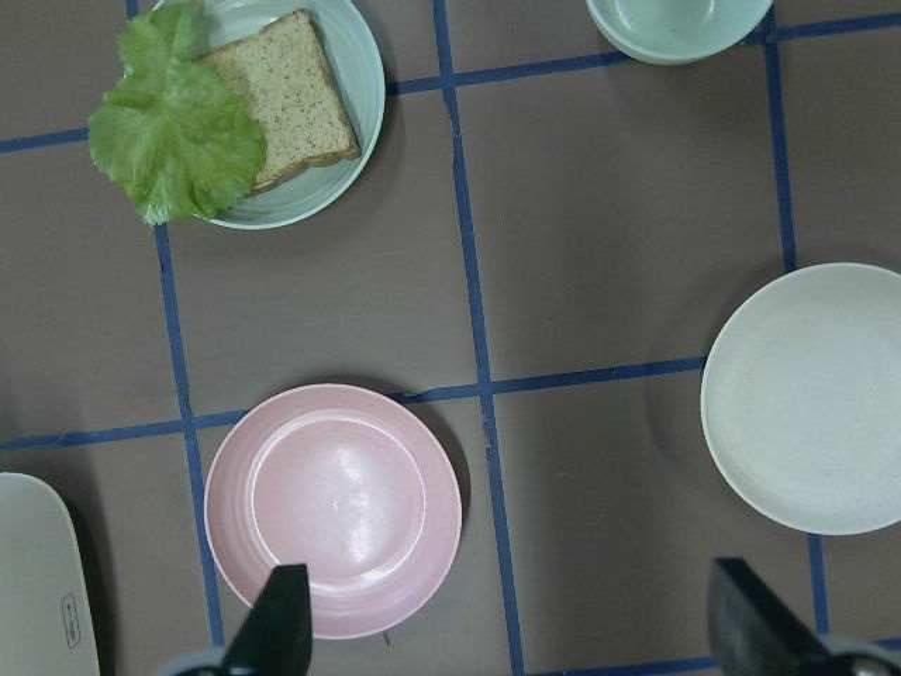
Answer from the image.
Prompt: How far to the side of the end effector does the pink plate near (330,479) lie? (Unit: millimetres)
Response: left: 115

Prompt: how much further does the gripper need to advance to be level with the pink plate
(Unit: millimetres) Leave out the unit.
Response: 354

